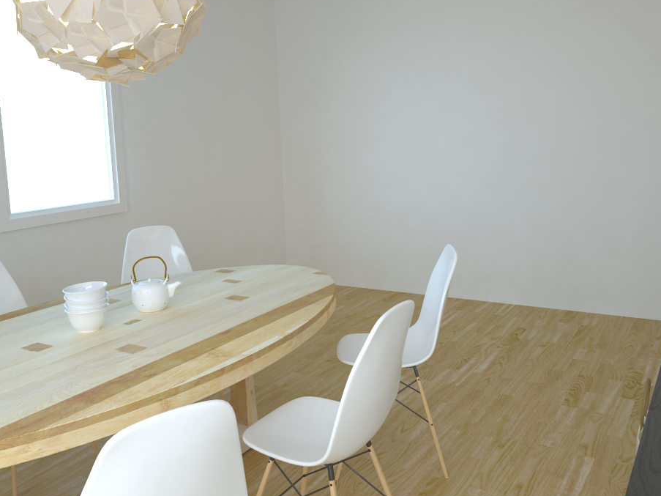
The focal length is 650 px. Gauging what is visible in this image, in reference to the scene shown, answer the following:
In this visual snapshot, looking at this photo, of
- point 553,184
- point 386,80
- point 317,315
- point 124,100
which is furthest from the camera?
point 386,80

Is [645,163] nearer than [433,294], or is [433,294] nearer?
[433,294]

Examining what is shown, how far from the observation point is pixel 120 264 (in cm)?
441

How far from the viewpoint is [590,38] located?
4.43 metres

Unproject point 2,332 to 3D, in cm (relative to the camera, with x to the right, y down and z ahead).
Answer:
(-117, 30, 231)

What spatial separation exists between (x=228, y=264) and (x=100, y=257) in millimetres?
1316

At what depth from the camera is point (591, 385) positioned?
350 cm

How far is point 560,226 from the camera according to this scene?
4770 mm

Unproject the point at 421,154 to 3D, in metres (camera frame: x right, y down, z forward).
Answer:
(0.73, -0.76, 5.22)

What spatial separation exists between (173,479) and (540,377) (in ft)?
9.19

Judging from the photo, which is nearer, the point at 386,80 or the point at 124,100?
the point at 124,100

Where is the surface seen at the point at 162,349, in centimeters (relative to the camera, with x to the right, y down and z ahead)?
(-53, 32, 208)

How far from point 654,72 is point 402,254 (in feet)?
7.56

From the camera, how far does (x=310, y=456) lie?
1923 millimetres

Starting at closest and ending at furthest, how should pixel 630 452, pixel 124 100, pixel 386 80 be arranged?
pixel 630 452 < pixel 124 100 < pixel 386 80

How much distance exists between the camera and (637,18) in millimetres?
4261

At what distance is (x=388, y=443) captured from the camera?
9.69ft

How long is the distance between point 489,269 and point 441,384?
1.75 metres

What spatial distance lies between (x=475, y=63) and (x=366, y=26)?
100 cm

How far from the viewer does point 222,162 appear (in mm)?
5233

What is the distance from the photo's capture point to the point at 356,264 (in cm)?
572

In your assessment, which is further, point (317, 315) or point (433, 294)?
point (433, 294)

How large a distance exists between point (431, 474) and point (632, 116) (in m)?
2.97
